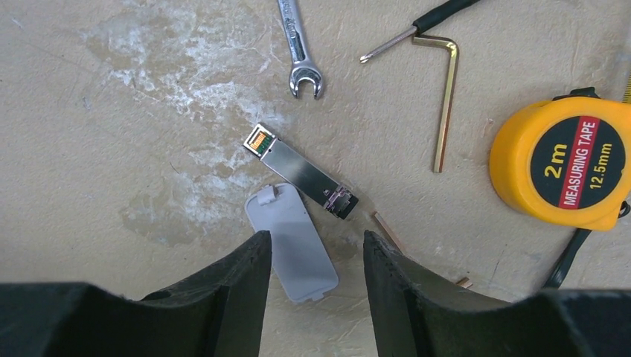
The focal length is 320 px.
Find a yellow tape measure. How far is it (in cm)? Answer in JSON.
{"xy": [562, 145], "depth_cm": 13.5}
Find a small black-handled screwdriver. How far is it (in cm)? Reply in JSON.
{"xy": [439, 14], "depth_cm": 14.0}
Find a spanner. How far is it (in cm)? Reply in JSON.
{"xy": [305, 72], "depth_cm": 14.5}
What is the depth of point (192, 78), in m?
0.149
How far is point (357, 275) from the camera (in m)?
0.167
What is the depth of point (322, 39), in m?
0.146
